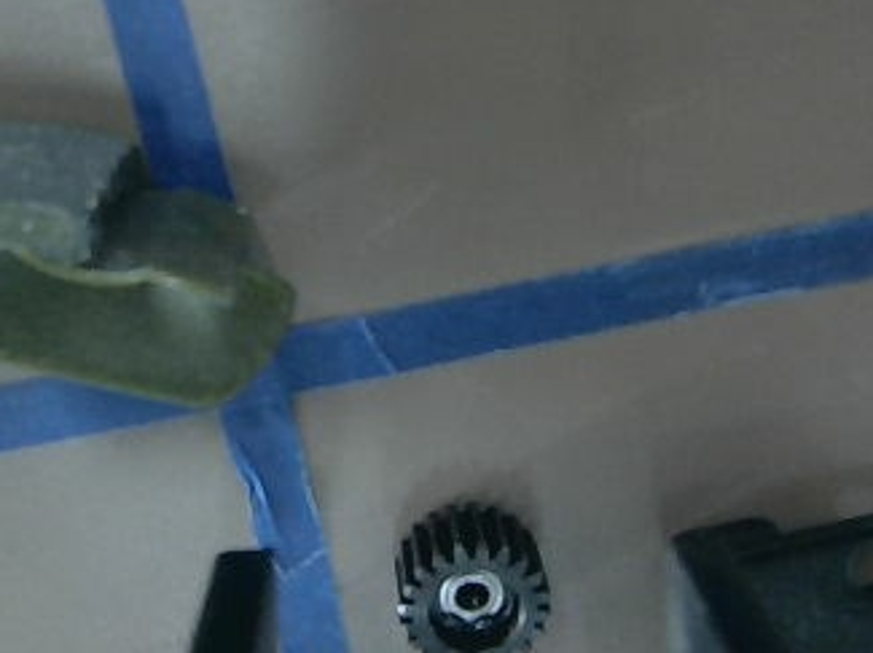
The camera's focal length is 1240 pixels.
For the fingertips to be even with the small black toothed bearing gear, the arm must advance 25 mm.
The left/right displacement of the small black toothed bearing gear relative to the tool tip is 2 mm right.
